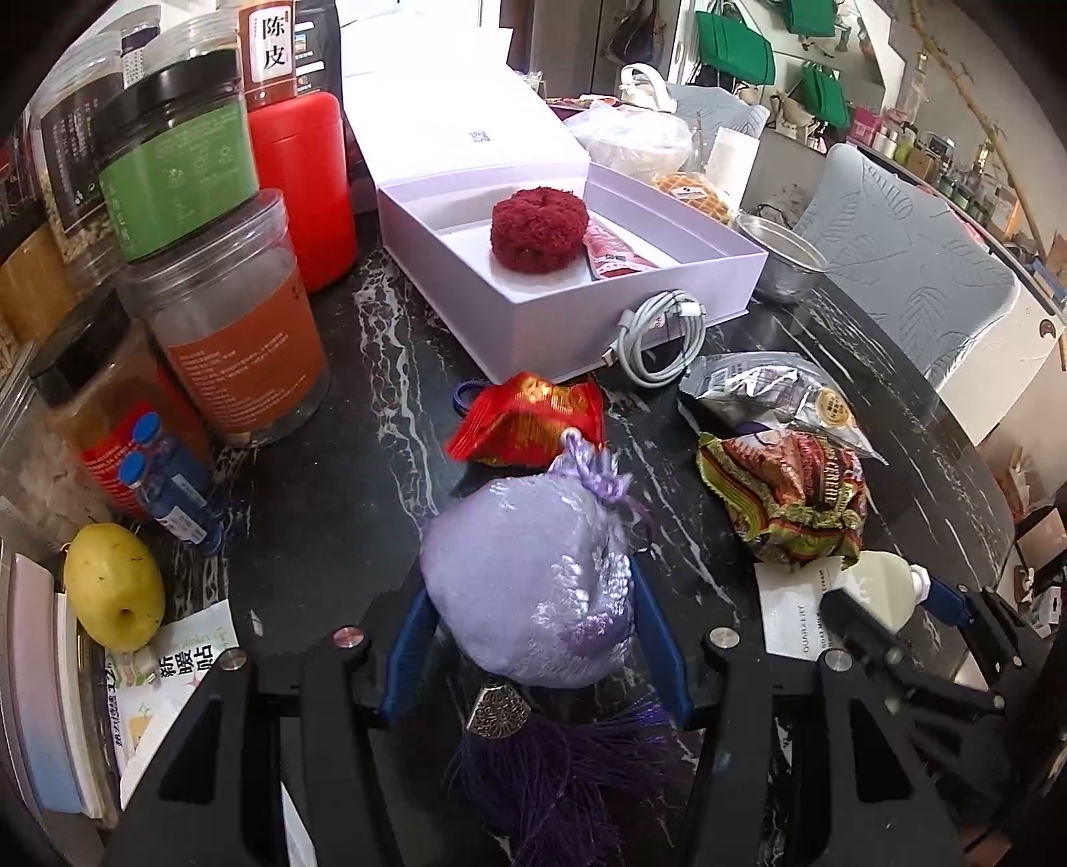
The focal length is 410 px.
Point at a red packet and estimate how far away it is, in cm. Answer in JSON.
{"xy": [513, 425], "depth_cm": 16.5}
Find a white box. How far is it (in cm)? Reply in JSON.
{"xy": [442, 161], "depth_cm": 28.8}
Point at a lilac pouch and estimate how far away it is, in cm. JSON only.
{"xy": [524, 564], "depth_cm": 9.5}
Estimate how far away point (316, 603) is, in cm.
14.0
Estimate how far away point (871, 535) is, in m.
0.173
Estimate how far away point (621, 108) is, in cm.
44.6
